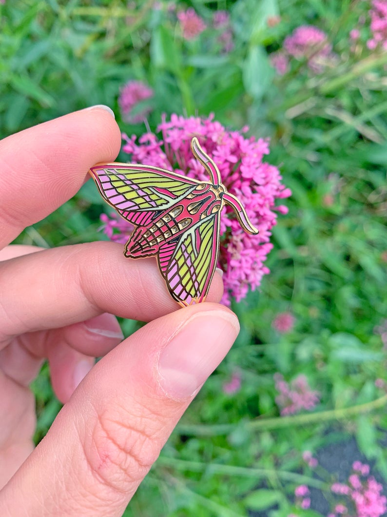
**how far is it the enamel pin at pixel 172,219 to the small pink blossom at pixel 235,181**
About 24 mm

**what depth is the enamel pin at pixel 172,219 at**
About 93 mm

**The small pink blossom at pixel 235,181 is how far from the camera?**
About 110 mm

